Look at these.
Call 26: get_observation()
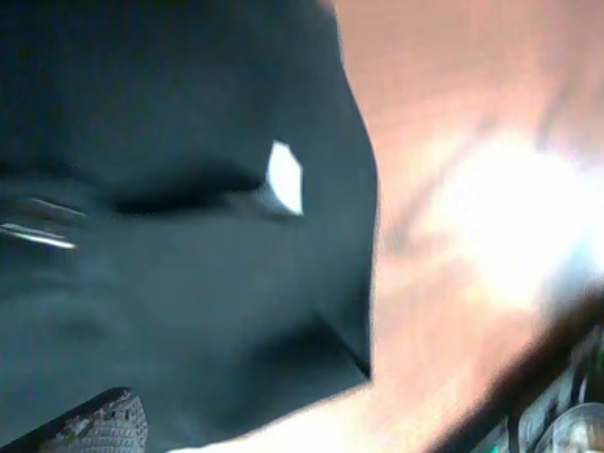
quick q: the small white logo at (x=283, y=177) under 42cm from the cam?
Yes

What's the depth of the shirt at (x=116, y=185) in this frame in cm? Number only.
18.3

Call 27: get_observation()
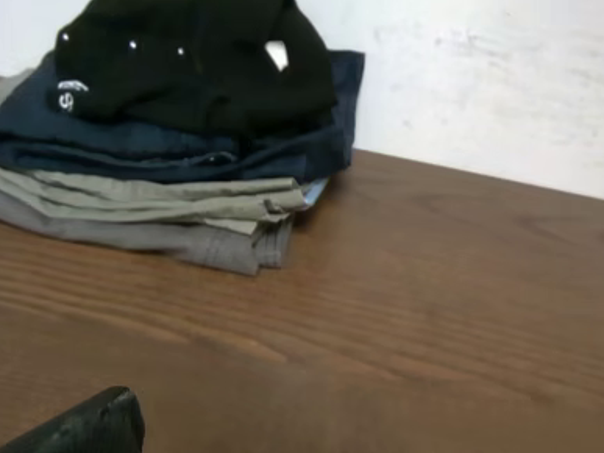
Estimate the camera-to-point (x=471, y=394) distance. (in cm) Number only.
30.7

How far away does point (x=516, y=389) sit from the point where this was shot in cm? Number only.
31.2

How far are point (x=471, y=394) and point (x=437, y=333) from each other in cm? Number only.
5.5

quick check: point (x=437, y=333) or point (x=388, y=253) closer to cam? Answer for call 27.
point (x=437, y=333)

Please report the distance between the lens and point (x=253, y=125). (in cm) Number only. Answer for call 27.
38.8

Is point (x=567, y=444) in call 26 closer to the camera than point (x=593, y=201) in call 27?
Yes

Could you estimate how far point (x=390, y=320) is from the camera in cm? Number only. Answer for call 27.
35.7

